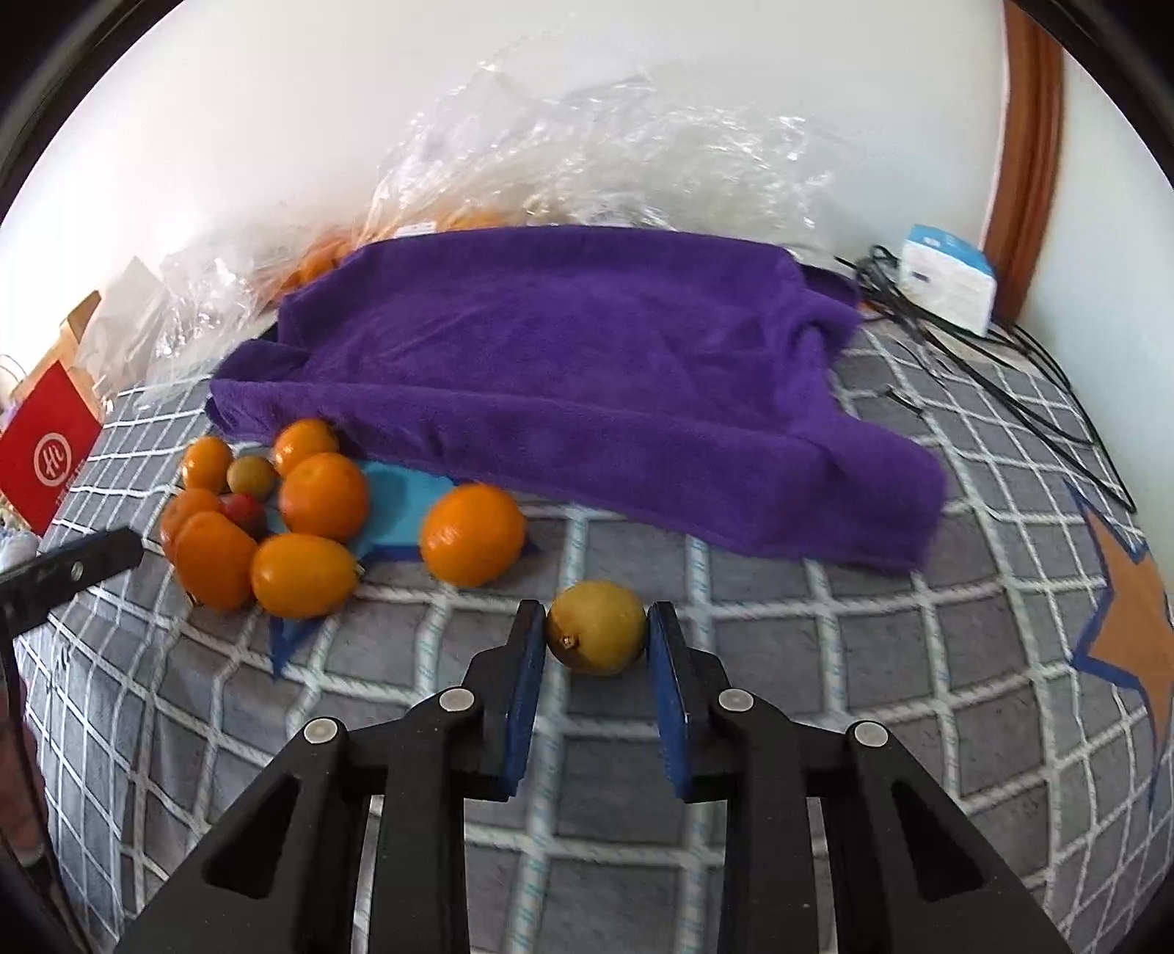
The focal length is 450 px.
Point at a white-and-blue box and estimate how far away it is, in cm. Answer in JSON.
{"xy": [947, 279], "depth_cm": 24.9}
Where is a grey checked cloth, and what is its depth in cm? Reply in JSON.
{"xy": [783, 654], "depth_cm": 12.6}
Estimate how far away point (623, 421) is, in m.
0.144
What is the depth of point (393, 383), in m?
0.220
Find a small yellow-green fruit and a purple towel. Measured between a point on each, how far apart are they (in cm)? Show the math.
Small yellow-green fruit: at (596, 637), depth ≈ 10.8 cm
Purple towel: at (588, 368), depth ≈ 21.5 cm
Gap across the image ≈ 9.8 cm
Depth gap = 21.5 - 10.8 = 10.7 cm
Total distance = √(gap across the image² + depth gap²) = √(9.8² + 10.7²) = 14.5 cm
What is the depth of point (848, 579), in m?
0.139
